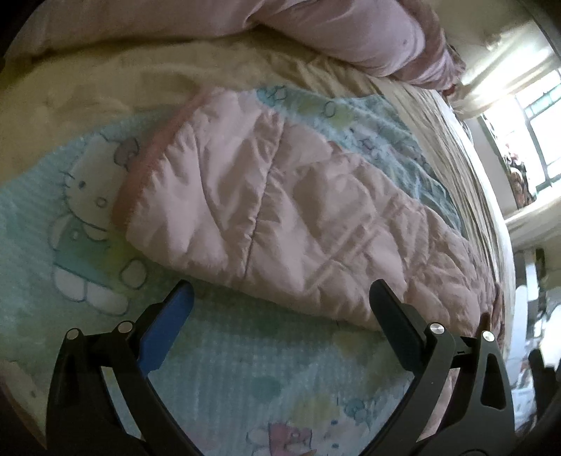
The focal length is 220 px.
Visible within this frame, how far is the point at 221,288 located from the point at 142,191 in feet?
0.257

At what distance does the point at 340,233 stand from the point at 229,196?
0.270 feet

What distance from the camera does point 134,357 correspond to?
0.047m

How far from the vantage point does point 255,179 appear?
137mm

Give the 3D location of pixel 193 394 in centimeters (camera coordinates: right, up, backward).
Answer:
(-5.3, -10.6, -9.5)

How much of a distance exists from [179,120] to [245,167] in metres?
0.055

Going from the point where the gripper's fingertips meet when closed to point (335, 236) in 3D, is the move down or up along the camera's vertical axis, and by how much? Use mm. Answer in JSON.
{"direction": "up", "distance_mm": 26}

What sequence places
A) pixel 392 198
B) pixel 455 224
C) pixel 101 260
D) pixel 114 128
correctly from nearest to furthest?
1. pixel 101 260
2. pixel 114 128
3. pixel 392 198
4. pixel 455 224

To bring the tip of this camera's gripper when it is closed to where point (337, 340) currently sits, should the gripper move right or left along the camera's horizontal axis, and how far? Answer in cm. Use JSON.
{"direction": "right", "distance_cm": 4.7}

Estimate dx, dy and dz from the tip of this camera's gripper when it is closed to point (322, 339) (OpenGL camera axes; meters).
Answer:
(0.033, -0.054, -0.017)

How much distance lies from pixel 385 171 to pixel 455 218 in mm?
222

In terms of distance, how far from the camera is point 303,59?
282 millimetres

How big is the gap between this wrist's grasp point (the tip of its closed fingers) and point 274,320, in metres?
0.034

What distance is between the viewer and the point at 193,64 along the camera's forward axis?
0.605 ft

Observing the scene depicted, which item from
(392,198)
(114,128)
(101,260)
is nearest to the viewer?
(101,260)

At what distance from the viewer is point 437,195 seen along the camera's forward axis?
0.318m

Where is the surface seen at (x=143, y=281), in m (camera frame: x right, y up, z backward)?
(-0.084, -0.036, -0.111)

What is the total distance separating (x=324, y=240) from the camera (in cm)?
14.5

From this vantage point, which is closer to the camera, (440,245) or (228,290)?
(228,290)

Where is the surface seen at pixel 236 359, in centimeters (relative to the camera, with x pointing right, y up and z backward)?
(-2.8, -8.7, -11.7)

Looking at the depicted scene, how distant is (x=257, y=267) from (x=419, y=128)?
515 mm

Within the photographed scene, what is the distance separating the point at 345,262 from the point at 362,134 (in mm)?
200

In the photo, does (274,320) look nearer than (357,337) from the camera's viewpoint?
Yes

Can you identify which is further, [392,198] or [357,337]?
[392,198]

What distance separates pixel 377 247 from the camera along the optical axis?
0.162 metres

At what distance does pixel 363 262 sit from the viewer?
0.149 metres

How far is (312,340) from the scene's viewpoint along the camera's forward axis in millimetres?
144
